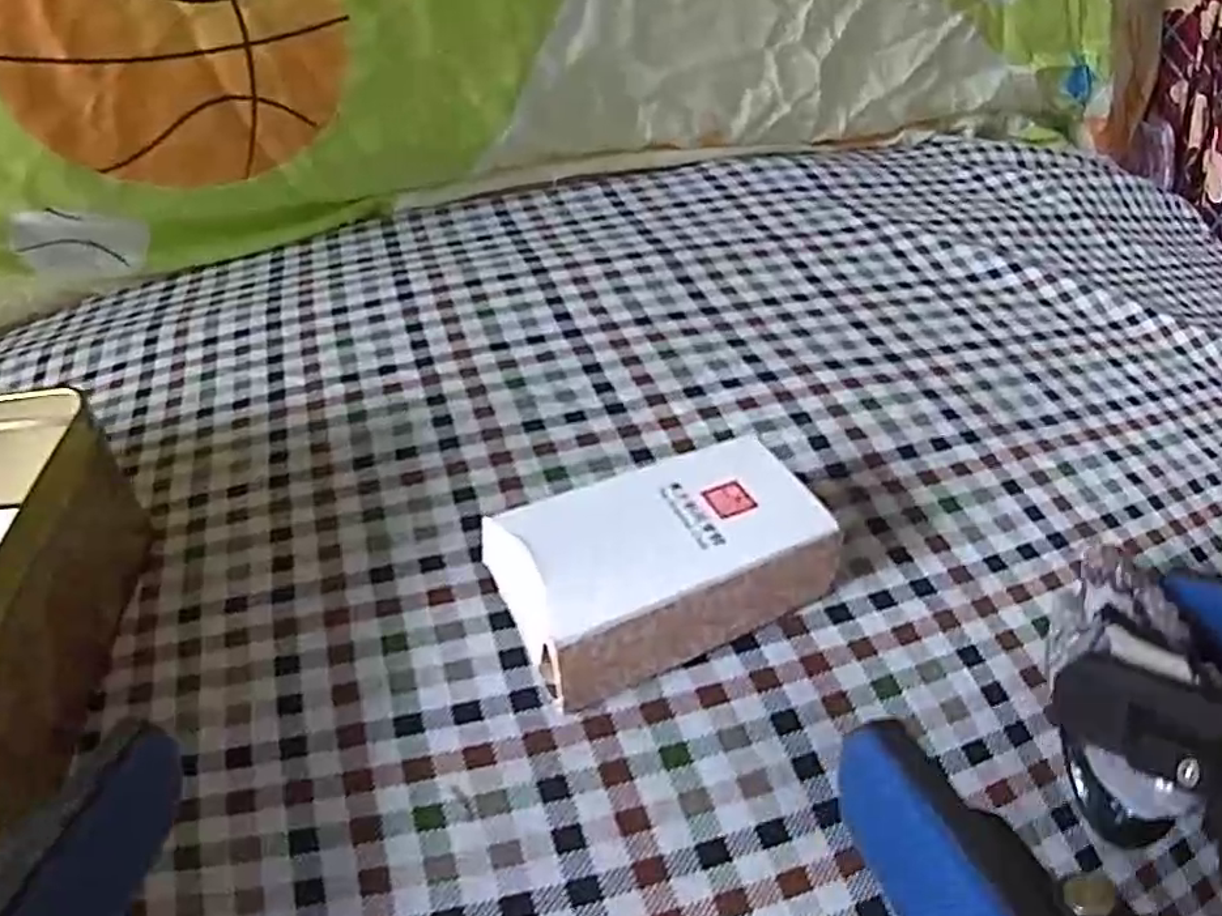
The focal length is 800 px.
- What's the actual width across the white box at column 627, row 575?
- 0.047 meters
